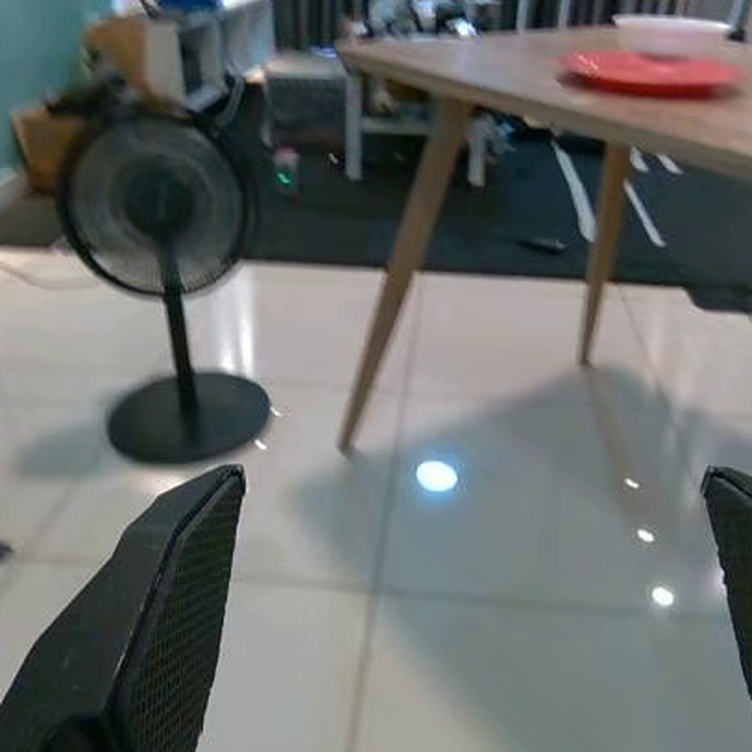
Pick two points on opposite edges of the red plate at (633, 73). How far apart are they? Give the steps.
Actual size ≈ 17.5 cm
Edge pixels: (563, 67), (736, 82)
Size in pixels = √((736 − 563)² + (82 − 67)²) = 174 px
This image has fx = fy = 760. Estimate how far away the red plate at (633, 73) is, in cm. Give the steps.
Distance = focal length × actual size / size in pixels = 760 × 17.5 / 174 = 76.4 cm
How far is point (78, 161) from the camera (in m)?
1.075
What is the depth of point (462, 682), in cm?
90.9
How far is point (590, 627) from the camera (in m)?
0.982
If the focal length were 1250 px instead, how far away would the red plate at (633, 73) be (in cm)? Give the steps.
Distance = focal length × actual size / size in pixels = 1250 × 17.5 / 174 = 125.7 cm
